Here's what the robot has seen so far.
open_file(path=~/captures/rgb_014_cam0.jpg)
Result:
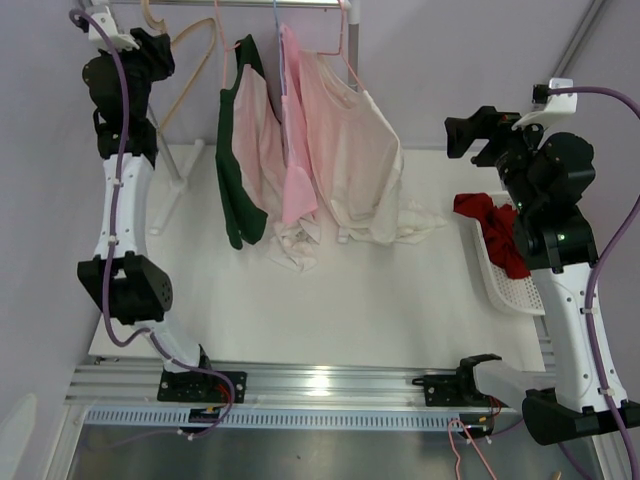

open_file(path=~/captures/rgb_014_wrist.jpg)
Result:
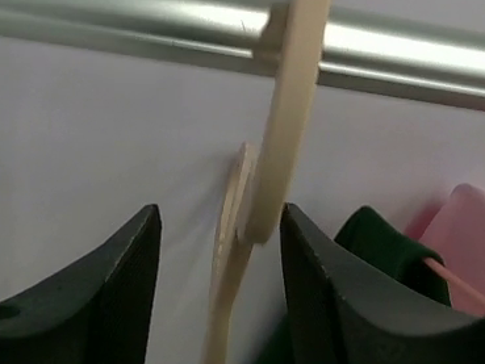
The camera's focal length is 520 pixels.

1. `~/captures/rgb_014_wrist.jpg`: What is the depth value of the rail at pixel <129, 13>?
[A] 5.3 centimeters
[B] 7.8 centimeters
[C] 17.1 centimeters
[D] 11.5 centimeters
D
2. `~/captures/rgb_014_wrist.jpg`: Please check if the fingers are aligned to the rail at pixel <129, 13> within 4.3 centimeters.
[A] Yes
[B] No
B
